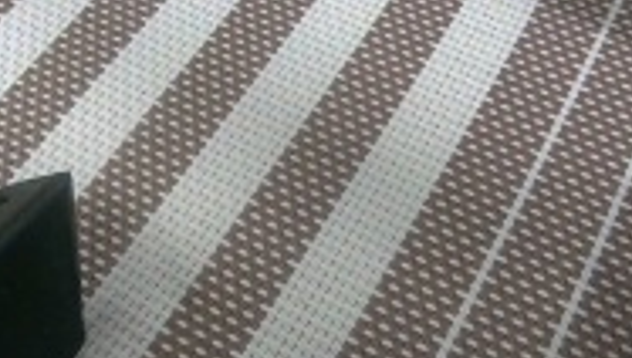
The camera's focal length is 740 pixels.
> depth of the placemat at <312, 170>
Use a full sentence.
As far as I can tell, the placemat at <312, 170> is 4.4 in from the camera.
> How far does the camera sit from the point at <539, 126>? Use a full sentence.
The depth of the point at <539, 126> is 4.6 in.
> Along the viewing direction, how far away is the point at <126, 136>? Use a full sentence.
Measured from the camera, the point at <126, 136> is 4.5 in away.
> Estimate depth: the point at <116, 146>. Use a full sentence.
The camera depth at the point at <116, 146> is 4.5 in.
> Estimate the distance between the camera and the point at <119, 231>. Use a full sentence.
The point at <119, 231> is at a depth of 4.2 in.
> What is the true 3D distance from the point at <539, 126> to the placemat at <312, 170>? Use a full sentence.
The direct distance between the point at <539, 126> and the placemat at <312, 170> works out to 1.4 in.
> What's the depth to the point at <417, 153>? Use a full sentence.
From the lens, the point at <417, 153> is about 4.5 in away.
